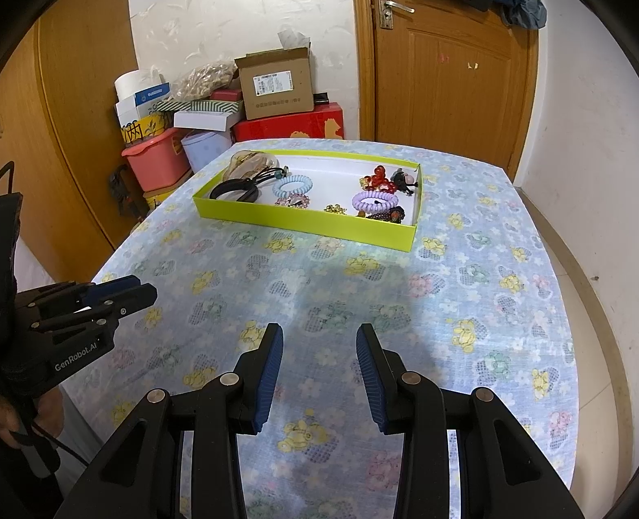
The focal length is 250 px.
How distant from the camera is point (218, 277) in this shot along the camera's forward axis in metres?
0.236

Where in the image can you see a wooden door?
(449, 77)

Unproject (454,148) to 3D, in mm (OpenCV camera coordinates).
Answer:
(638, -533, 982)

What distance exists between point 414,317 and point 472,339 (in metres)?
0.055

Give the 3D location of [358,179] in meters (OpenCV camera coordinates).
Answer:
(0.056, -0.115, 0.344)

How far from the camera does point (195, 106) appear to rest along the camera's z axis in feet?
2.169

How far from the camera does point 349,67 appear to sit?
0.773 metres

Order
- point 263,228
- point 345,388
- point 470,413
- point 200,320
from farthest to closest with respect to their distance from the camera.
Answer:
point 263,228, point 200,320, point 345,388, point 470,413

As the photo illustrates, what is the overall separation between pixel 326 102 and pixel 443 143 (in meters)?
0.563

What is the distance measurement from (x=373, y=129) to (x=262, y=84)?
50.7 cm

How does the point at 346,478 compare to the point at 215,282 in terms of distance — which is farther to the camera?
the point at 215,282

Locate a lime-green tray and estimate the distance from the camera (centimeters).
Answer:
(303, 223), 26.2 centimeters

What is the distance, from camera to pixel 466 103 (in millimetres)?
809

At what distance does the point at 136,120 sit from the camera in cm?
62.1

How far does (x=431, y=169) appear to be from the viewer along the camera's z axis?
367mm

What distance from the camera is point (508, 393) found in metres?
0.130

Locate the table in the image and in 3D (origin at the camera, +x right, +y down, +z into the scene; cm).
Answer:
(502,280), at (18.5, 1.9, 20.3)

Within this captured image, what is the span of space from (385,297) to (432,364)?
0.229 ft

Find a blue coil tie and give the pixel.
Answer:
[292,184]

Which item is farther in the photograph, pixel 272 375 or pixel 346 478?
pixel 346 478

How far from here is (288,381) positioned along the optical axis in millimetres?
162

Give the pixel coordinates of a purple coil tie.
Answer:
[374,201]
